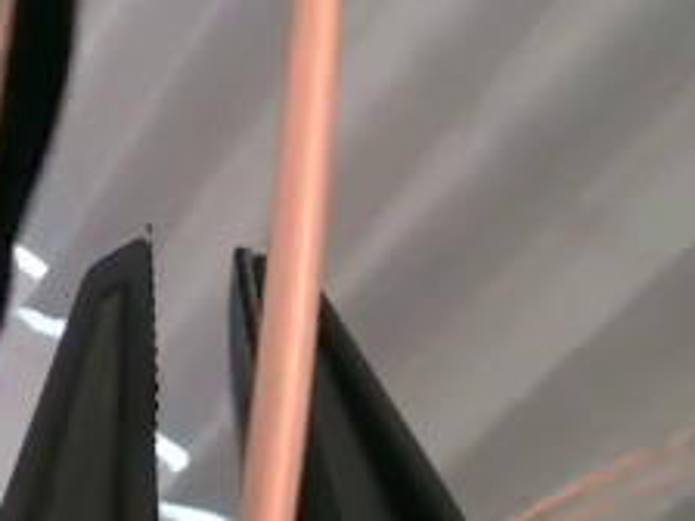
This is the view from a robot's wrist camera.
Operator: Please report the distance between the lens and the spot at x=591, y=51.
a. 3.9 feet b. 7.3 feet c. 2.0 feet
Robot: a
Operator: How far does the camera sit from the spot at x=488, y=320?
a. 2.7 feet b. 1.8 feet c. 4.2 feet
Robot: c
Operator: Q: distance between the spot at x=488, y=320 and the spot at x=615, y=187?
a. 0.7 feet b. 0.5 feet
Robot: a
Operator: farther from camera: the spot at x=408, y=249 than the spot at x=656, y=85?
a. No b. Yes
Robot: b
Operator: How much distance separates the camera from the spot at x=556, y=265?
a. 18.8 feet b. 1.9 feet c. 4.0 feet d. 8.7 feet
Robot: c
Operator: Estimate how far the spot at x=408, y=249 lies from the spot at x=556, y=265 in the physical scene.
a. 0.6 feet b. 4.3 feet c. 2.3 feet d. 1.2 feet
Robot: a
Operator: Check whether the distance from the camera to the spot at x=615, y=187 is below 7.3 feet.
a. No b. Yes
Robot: b
